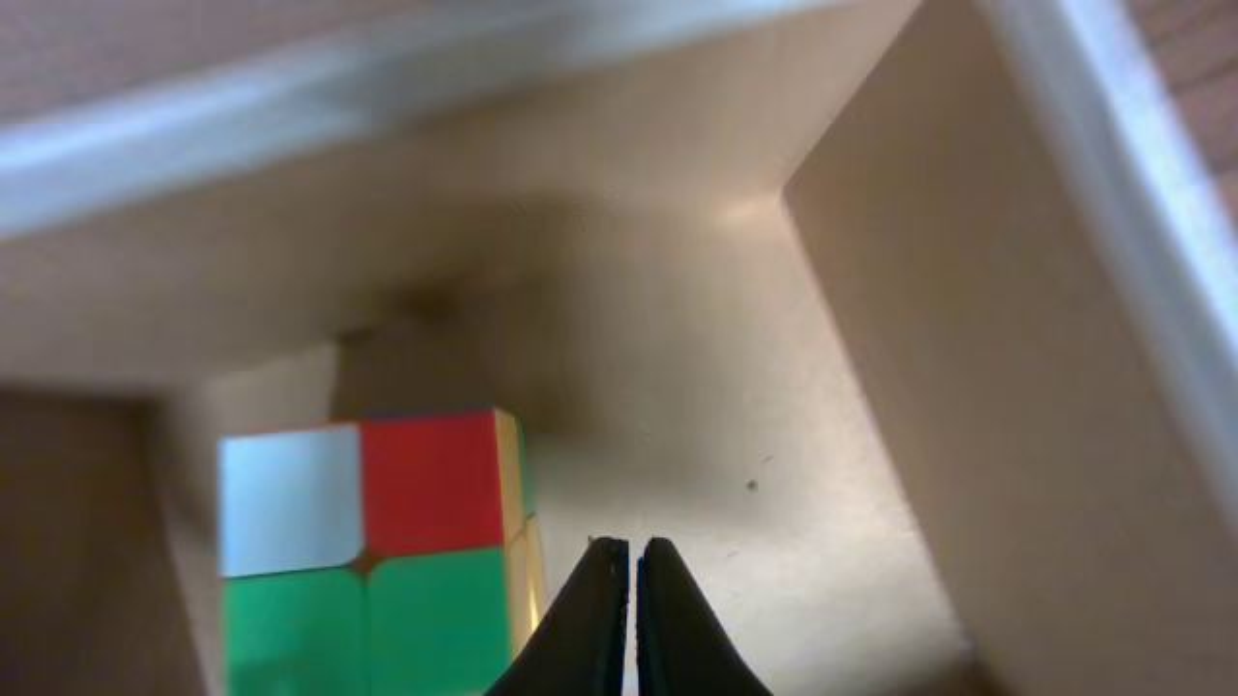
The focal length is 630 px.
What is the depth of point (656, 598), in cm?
7.2
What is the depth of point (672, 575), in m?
0.079
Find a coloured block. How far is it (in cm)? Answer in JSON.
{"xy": [294, 615], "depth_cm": 10.4}
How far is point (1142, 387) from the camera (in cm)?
8.3
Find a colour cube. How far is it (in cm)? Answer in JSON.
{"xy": [380, 544], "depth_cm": 10.6}
